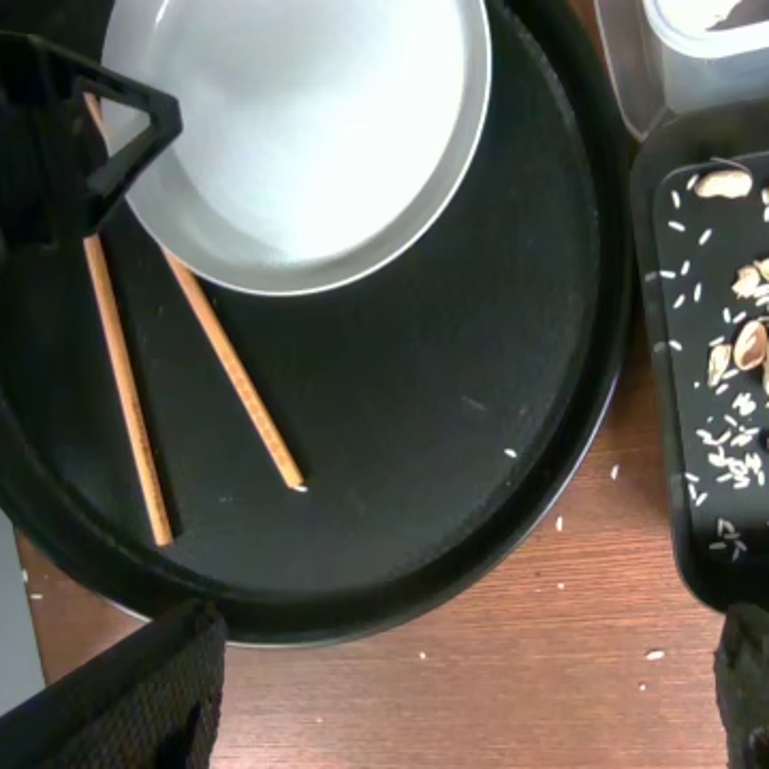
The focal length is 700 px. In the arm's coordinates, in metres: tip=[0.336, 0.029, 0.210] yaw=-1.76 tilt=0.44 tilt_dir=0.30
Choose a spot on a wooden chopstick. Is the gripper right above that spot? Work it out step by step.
Wooden chopstick: at (133, 413)
Where the gripper would land: (572, 448)
Offset right in the picture ≈ -0.221 m
Offset up in the picture ≈ 0.008 m
Picture right, in the arm's axes = (cos(yaw), sin(yaw)) = (cos(-1.76), sin(-1.76)) = (-0.188, -0.982)
Picture up, in the arm's axes = (-sin(yaw), cos(yaw)) = (0.982, -0.188)
Move = offset right × picture right + offset up × picture up = -0.221 × (-0.188, -0.982) + 0.008 × (0.982, -0.188) = (0.049, 0.216) m
New position = tip + move = (0.336, 0.029) + (0.049, 0.216) = (0.385, 0.245) m
Length of the move = √(0.049² + 0.216²) = 0.221 m
Lined up (within 0.02 m)? 0.221 ≥ 0.02, so no
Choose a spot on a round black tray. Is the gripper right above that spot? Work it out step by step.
Round black tray: at (436, 366)
Where the gripper would land: (572, 448)
Offset right in the picture ≈ -0.062 m
Offset up in the picture ≈ 0.033 m
Picture right, in the arm's axes = (cos(yaw), sin(yaw)) = (cos(-1.76), sin(-1.76)) = (-0.188, -0.982)
Picture up, in the arm's axes = (-sin(yaw), cos(yaw)) = (0.982, -0.188)
Move = offset right × picture right + offset up × picture up = -0.062 × (-0.188, -0.982) + 0.033 × (0.982, -0.188) = (0.044, 0.055) m
New position = tip + move = (0.336, 0.029) + (0.044, 0.055) = (0.380, 0.084) m
Length of the move = √(0.044² + 0.055²) = 0.070 m
Lined up (within 0.02 m)? 0.070 ≥ 0.02, so no
